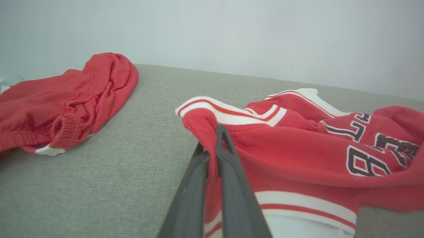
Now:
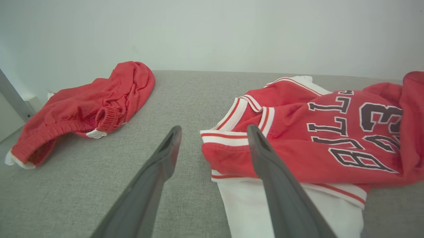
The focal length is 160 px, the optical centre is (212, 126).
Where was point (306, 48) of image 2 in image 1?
[308, 55]
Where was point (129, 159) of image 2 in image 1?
[89, 191]
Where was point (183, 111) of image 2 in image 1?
[168, 124]
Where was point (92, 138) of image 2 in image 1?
[46, 155]
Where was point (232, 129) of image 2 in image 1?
hidden
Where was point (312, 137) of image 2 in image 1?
hidden
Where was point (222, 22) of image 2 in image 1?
[221, 16]
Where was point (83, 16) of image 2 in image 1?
out of view
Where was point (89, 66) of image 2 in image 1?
[66, 53]
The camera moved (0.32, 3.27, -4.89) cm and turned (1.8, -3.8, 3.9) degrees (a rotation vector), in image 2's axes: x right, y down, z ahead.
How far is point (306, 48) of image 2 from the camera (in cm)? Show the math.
Same point in image 1: (308, 55)
Lens distortion: small
Corrected for the turn = (308, 55) rotated by (-1.8, 3.8, -3.9) degrees = (316, 51)
Shift in x = 316 - 306 = 10 px
Pixels from centre = 316 - 212 = 104 px
Depth = (focal length · move right - pixels from centre · move ahead) / shift = (160 · 0.32 - 104 · (-4.89)) / 10 = (51.2 - (-508.56)) / 10 = 559.76 / 10 = 56.0 cm
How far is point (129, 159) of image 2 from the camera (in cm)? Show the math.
Same point in image 1: (89, 191)
Lens distortion: too large to triangulate
Estimated depth ≈ 20.7 cm
